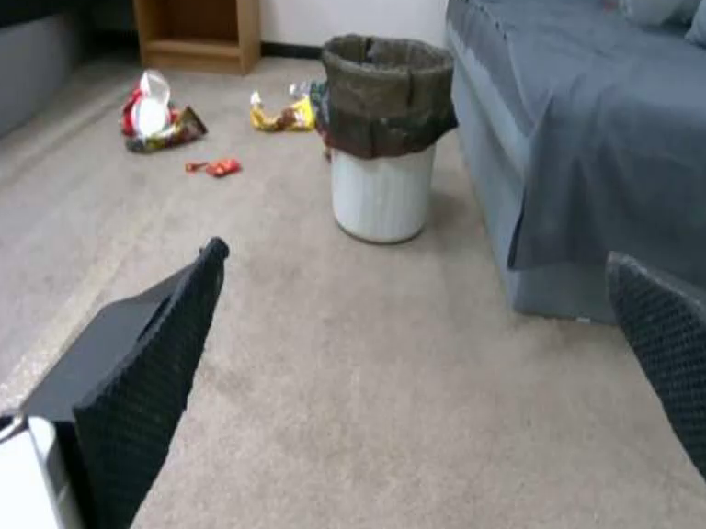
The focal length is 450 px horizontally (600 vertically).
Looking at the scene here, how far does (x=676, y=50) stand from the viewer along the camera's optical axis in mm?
877

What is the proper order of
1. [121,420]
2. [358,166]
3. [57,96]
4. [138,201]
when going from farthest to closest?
1. [57,96]
2. [138,201]
3. [358,166]
4. [121,420]

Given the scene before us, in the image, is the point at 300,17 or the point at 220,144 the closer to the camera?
the point at 220,144

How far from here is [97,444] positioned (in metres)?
0.08

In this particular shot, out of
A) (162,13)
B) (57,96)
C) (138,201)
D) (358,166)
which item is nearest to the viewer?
(358,166)

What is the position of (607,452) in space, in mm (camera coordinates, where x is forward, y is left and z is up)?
(522, -312, -173)

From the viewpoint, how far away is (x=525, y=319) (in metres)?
0.72

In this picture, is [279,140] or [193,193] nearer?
[193,193]

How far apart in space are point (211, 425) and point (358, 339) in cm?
22.9

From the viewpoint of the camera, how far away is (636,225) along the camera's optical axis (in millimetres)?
600

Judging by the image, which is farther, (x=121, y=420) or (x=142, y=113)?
(x=142, y=113)

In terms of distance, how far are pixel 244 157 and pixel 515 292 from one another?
738mm

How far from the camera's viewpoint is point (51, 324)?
0.68m

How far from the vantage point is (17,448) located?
0.07m

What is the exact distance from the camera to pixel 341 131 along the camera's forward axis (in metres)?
0.82

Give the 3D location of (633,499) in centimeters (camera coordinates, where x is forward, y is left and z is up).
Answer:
(47.3, -31.5, -19.8)

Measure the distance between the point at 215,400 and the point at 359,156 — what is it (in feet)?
1.32

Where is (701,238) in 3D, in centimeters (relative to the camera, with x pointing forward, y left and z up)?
(59.7, -49.8, 2.8)

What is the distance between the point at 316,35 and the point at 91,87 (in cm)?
89.2

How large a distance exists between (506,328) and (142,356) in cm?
68.8

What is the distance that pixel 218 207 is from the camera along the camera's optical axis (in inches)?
38.20

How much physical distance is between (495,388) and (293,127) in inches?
36.51

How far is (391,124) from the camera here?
30.64 inches
